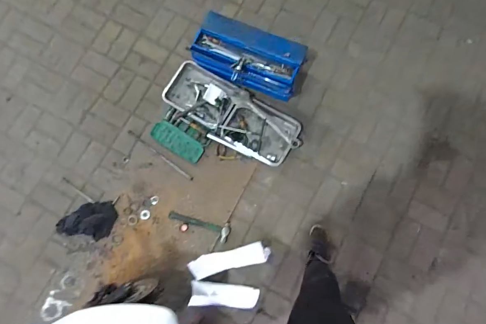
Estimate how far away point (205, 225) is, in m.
1.474
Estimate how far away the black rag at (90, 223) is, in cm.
154.7
